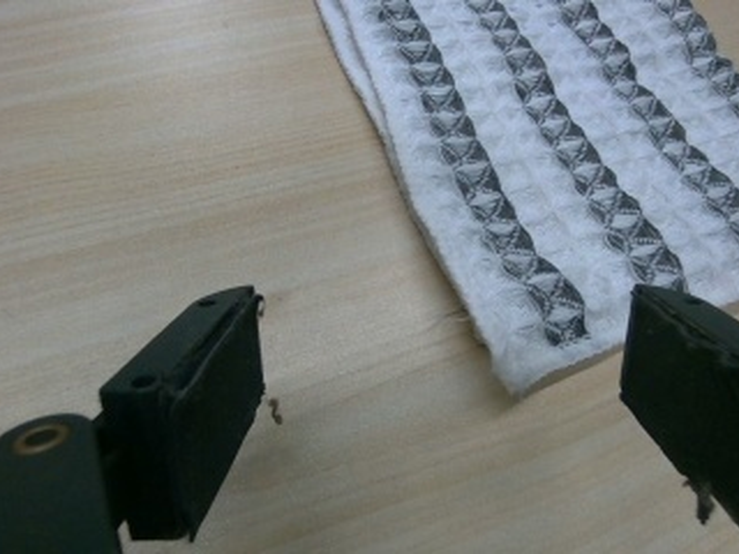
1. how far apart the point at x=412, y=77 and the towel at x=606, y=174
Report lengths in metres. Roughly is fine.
0.07
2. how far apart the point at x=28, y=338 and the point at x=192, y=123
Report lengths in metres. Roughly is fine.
0.07
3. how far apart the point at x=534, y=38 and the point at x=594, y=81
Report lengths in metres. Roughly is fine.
0.03
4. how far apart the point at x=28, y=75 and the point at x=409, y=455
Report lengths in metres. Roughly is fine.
0.15
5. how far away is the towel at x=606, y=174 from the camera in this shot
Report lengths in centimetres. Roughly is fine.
15
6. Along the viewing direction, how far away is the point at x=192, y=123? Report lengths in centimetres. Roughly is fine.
15
